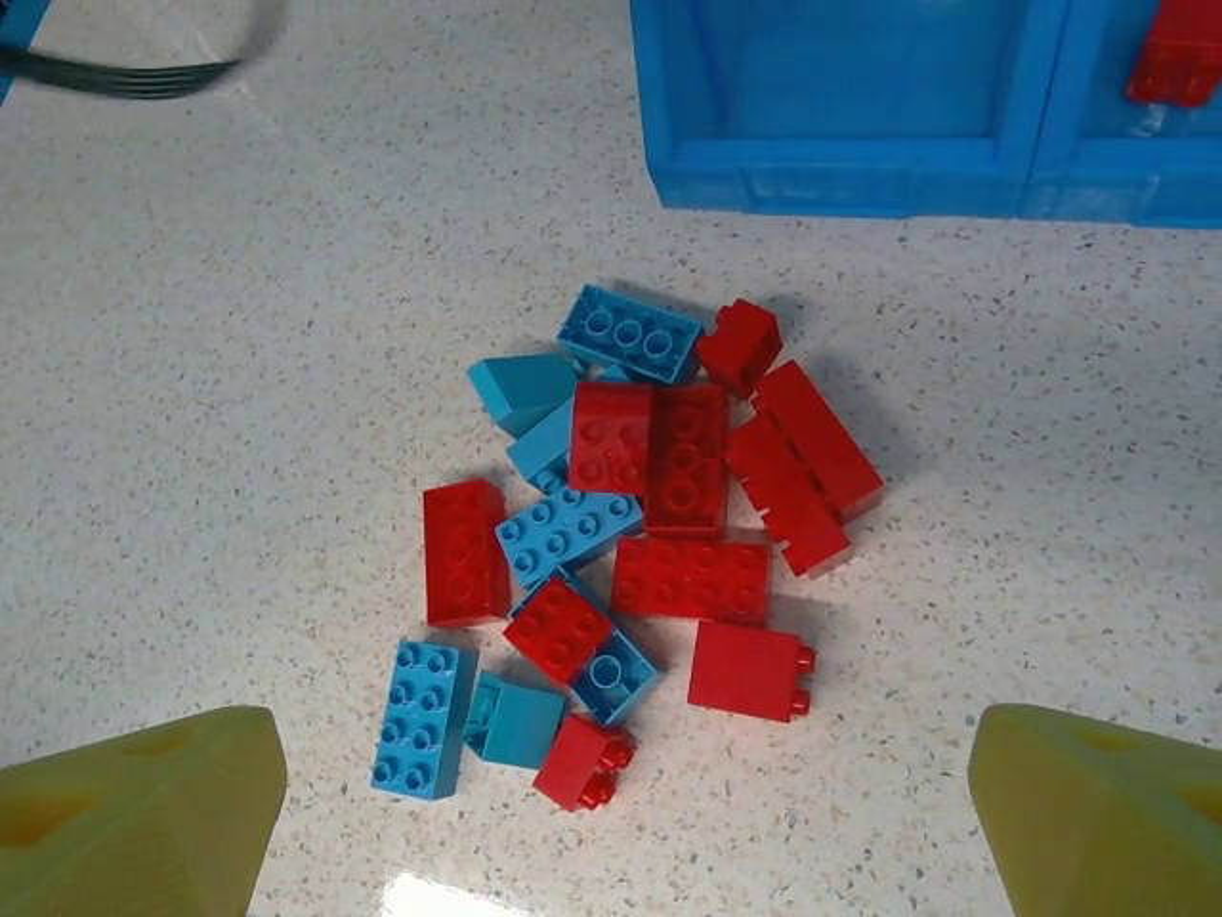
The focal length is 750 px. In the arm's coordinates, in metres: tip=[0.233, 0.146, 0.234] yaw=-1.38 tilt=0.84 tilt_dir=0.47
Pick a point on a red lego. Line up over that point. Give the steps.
Red lego: at (749, 669)
Going straight down, the gripper lands at: (792, 735)
Gap right in the picture ≈ -0.011 m
Gap up in the picture ≈ 0.022 m
Picture right, in the arm's axes = (cos(yaw), sin(yaw)) = (cos(-1.38), sin(-1.38)) = (0.190, -0.982)
Picture up, in the arm's axes = (-sin(yaw), cos(yaw)) = (0.982, 0.190)
Move = gap right · picture right + gap up · picture up = -0.011 · (0.190, -0.982) + 0.022 · (0.982, 0.190) = (0.020, 0.015) m
Goal = tip + move = (0.233, 0.146) + (0.020, 0.015) = (0.253, 0.161) m
Length of the move = √(0.020² + 0.015²) = 0.025 m
Lined up before moving (within 0.02 m)? 0.025 ≥ 0.02, so no
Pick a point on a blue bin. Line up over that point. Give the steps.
Blue bin: at (783, 106)
Going straight down, the gripper lands at: (792, 735)
Gap right in the picture ≈ 0.021 m
Gap up in the picture ≈ 0.299 m
Picture right, in the arm's axes = (cos(yaw), sin(yaw)) = (cos(-1.38), sin(-1.38)) = (0.190, -0.982)
Picture up, in the arm's axes = (-sin(yaw), cos(yaw)) = (0.982, 0.190)
Move = gap right · picture right + gap up · picture up = 0.021 · (0.190, -0.982) + 0.299 · (0.982, 0.190) = (0.298, 0.036) m
Goal = tip + move = (0.233, 0.146) + (0.298, 0.036) = (0.531, 0.182) m
Length of the move = √(0.298² + 0.036²) = 0.300 m
Lined up before moving (within 0.02 m)? 0.300 ≥ 0.02, so no
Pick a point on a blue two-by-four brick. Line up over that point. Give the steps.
Blue two-by-four brick: at (434, 677)
Going straight down, the gripper lands at: (792, 735)
Gap right in the picture ≈ -0.150 m
Gap up in the picture ≈ 0.024 m
Picture right, in the arm's axes = (cos(yaw), sin(yaw)) = (cos(-1.38), sin(-1.38)) = (0.190, -0.982)
Picture up, in the arm's axes = (-sin(yaw), cos(yaw)) = (0.982, 0.190)
Move = gap right · picture right + gap up · picture up = -0.150 · (0.190, -0.982) + 0.024 · (0.982, 0.190) = (-0.005, 0.152) m
Goal = tip + move = (0.233, 0.146) + (-0.005, 0.152) = (0.228, 0.298) m
Length of the move = √((-0.005)² + 0.152²) = 0.152 m
Lined up before moving (within 0.02 m)? 0.152 ≥ 0.02, so no
